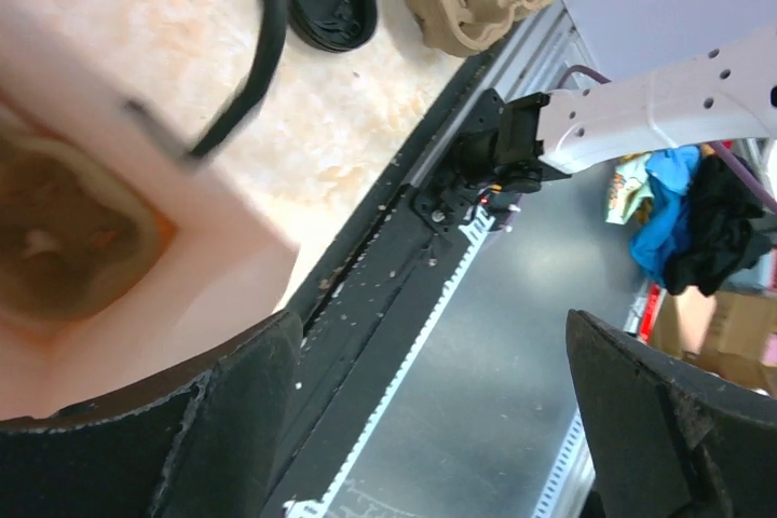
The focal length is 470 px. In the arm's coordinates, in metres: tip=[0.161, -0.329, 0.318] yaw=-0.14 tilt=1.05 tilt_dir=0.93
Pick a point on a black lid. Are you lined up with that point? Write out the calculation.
Black lid: at (334, 24)
Where the gripper would land if lowered straight down: (195, 279)
Offset right in the picture ≈ 0.112 m
Offset up in the picture ≈ 0.237 m
Picture right, in the arm's axes = (cos(yaw), sin(yaw)) = (cos(-0.14), sin(-0.14)) = (0.990, -0.140)
Picture up, in the arm's axes = (-sin(yaw), cos(yaw)) = (0.140, 0.990)
Move = offset right × picture right + offset up × picture up = 0.112 × (0.990, -0.140) + 0.237 × (0.140, 0.990) = (0.144, 0.219) m
New position = tip + move = (0.161, -0.329) + (0.144, 0.219) = (0.305, -0.110) m
Distance to move = √(0.144² + 0.219²) = 0.262 m
Lined up (within 0.02 m)? 0.262 ≥ 0.02, so no
